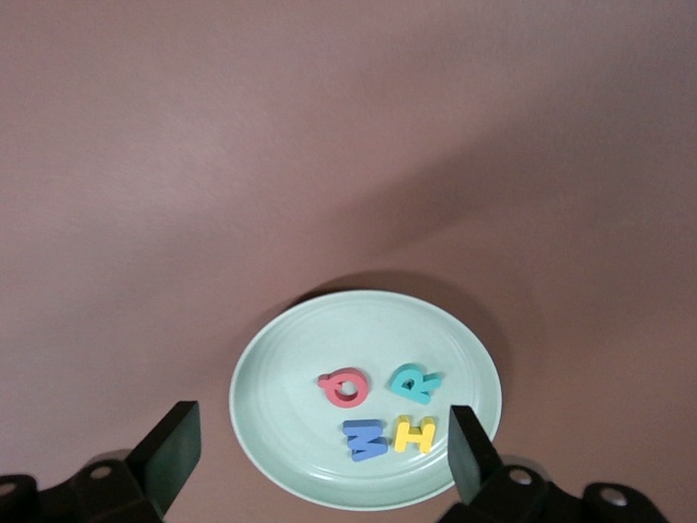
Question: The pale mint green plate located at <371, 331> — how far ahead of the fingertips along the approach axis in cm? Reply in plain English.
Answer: The forward offset of the pale mint green plate located at <371, 331> from the gripper's fingertips along the gripper's pointing direction is 14.6 cm.

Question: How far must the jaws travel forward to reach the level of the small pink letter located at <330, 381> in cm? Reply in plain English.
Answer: Only counting the approach direction, the small pink letter located at <330, 381> is forward of the fingertip plane by 15.0 cm.

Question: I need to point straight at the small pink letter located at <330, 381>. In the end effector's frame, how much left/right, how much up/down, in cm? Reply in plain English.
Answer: Aligning the claw with the small pink letter located at <330, 381> in the gripper's own frame takes 0.6 cm left and 3.8 cm down.

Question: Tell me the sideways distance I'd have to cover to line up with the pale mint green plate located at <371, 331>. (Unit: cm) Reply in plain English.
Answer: The side offset from the fingertips to the pale mint green plate located at <371, 331> works out to 2.5 cm right.

